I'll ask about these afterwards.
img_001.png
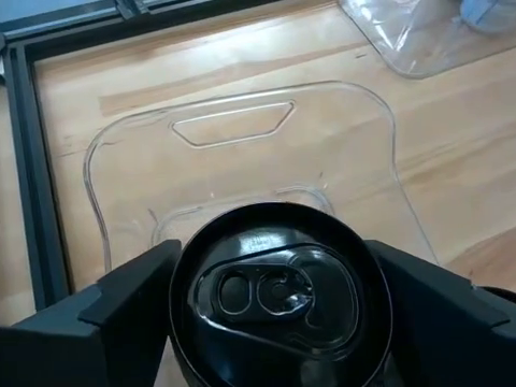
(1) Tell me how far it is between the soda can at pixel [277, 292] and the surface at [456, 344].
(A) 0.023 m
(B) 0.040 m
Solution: (B)
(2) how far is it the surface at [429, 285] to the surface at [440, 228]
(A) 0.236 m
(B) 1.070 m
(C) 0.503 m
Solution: (A)
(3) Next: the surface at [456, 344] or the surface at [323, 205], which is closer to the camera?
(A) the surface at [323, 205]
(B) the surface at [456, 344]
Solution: (B)
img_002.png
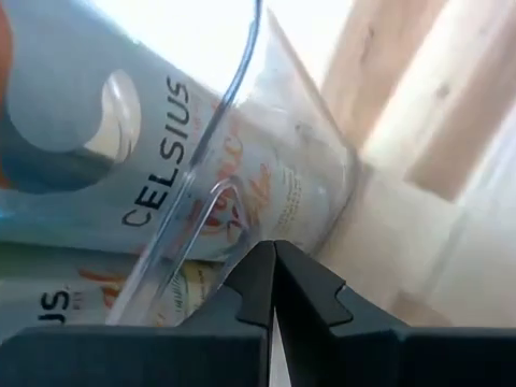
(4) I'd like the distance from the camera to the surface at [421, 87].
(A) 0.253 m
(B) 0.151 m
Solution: (B)
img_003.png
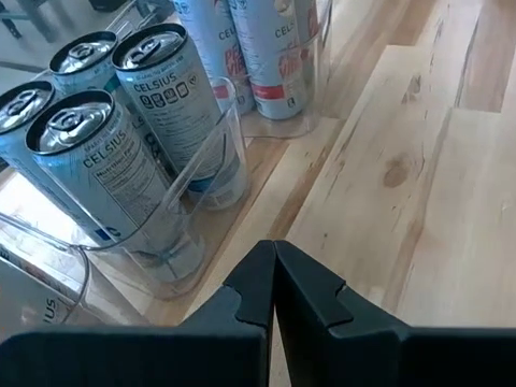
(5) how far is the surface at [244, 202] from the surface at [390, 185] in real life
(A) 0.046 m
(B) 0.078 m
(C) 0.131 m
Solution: (C)
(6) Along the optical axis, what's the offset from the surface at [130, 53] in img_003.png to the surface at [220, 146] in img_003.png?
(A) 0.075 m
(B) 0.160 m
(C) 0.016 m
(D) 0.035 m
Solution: (D)
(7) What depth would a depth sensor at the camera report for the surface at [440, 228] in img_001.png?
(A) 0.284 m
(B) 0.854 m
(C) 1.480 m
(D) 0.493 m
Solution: (A)
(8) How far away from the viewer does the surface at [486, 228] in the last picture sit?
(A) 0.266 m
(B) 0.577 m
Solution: (A)
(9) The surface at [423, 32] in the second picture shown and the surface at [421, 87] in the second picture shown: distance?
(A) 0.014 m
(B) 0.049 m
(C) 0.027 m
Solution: (C)
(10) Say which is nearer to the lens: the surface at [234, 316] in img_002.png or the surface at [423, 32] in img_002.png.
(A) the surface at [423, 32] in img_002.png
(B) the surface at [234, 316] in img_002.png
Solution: (B)
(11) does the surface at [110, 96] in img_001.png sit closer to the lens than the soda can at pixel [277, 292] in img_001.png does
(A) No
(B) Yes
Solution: (A)
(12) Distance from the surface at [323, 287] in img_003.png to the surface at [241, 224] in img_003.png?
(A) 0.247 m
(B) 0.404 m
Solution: (A)
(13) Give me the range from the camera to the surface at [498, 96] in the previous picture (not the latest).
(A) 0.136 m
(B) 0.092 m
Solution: (A)
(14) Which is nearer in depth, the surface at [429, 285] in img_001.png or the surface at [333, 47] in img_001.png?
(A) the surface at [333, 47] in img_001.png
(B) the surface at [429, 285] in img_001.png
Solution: (B)
